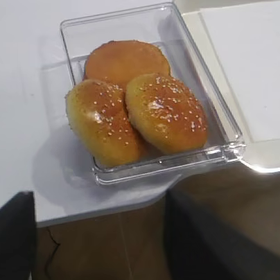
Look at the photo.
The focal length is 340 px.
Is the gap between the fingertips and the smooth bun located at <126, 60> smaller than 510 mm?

yes

